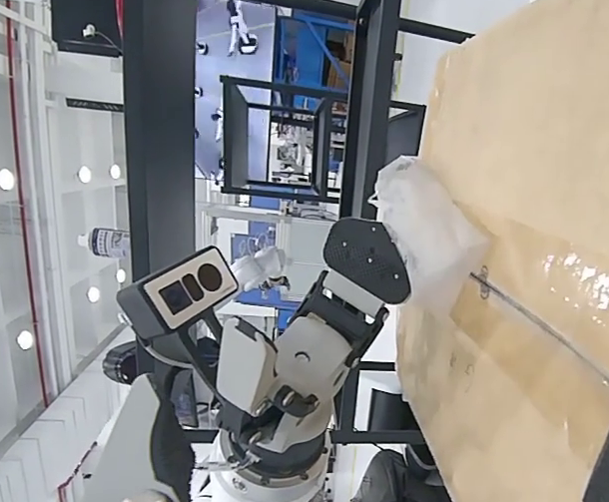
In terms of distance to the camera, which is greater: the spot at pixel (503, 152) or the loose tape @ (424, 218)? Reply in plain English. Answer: My answer is the loose tape @ (424, 218).
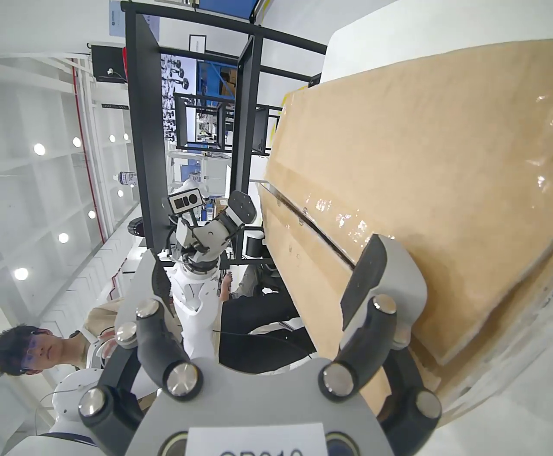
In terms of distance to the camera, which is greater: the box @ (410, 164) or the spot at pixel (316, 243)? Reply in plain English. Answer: My answer is the spot at pixel (316, 243).
